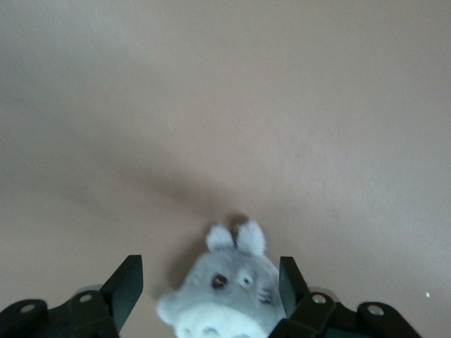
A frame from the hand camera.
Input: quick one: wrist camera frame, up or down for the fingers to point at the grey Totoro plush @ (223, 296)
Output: Down.
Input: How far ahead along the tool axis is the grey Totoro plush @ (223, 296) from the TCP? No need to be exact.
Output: 1 cm.
